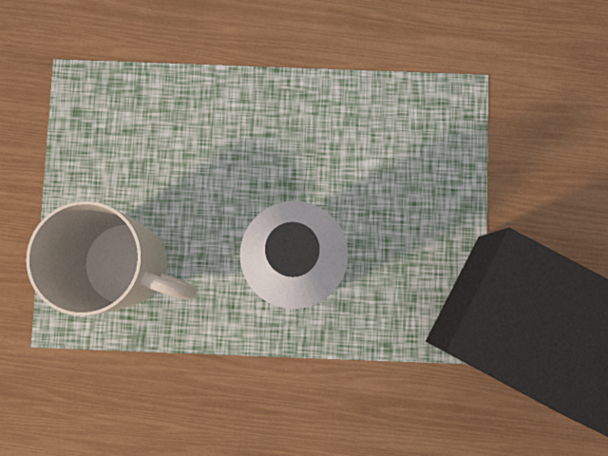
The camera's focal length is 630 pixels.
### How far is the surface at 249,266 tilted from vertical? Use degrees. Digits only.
31

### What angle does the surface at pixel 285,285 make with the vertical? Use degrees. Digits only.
31

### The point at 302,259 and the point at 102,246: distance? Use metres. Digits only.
0.238

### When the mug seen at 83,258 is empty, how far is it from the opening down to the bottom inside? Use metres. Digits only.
0.098

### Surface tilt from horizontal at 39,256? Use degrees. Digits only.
89

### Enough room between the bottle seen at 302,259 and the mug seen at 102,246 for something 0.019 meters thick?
Yes.

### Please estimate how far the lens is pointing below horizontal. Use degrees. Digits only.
84

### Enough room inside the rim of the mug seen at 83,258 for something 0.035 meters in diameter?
Yes.

